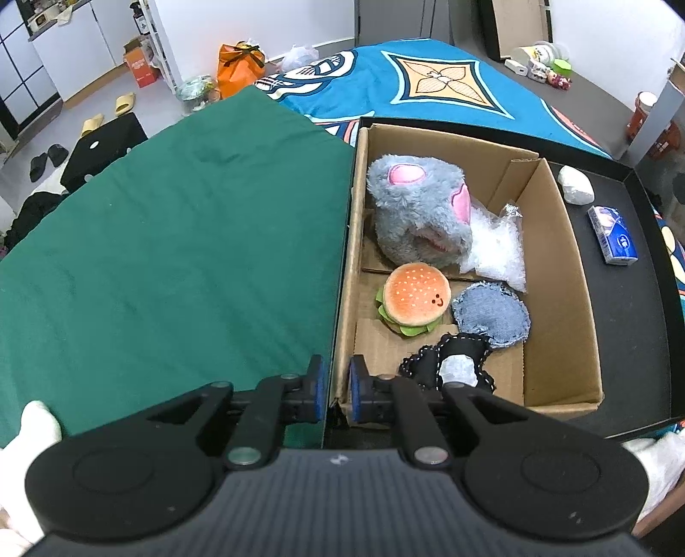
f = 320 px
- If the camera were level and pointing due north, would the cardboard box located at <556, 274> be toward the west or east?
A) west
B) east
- B
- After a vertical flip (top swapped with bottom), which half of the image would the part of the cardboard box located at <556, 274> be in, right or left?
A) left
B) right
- B
